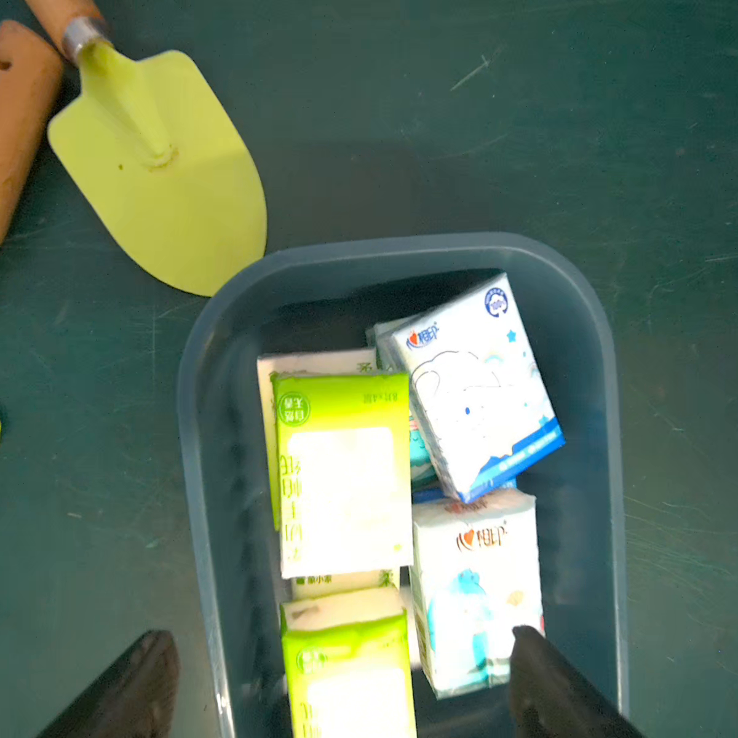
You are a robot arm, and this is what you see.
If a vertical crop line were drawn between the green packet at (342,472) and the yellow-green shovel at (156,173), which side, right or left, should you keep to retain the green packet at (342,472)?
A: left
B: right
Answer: B
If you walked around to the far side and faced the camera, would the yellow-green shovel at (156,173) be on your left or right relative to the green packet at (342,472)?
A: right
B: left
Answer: A
